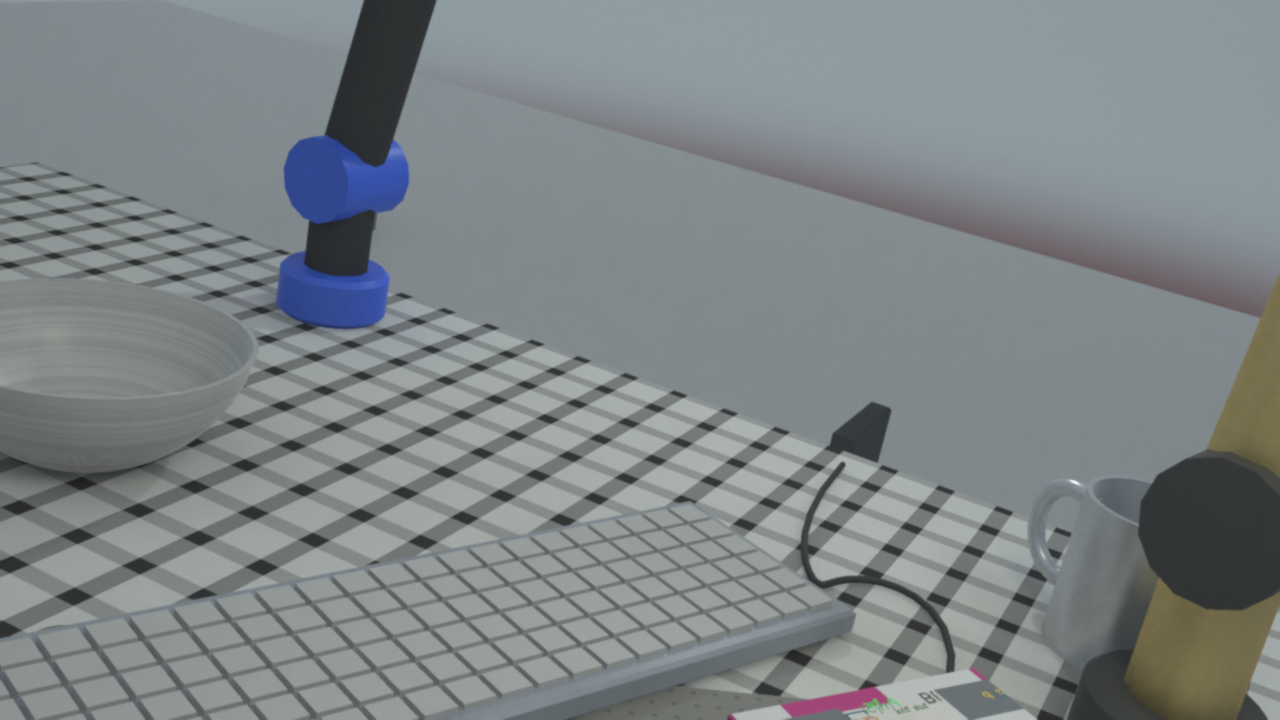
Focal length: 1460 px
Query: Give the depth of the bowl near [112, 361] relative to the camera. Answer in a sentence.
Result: The estimated depth of the bowl near [112, 361] from the camera is 84.7 centimetres.
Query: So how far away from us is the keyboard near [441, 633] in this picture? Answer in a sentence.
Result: In this image, the depth of the keyboard near [441, 633] is roughly 64.6 centimetres.
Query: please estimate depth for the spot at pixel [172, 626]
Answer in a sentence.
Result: Looking through the camera, the spot at pixel [172, 626] is about 61.1 centimetres away.
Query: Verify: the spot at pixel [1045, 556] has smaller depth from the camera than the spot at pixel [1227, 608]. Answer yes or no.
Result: no
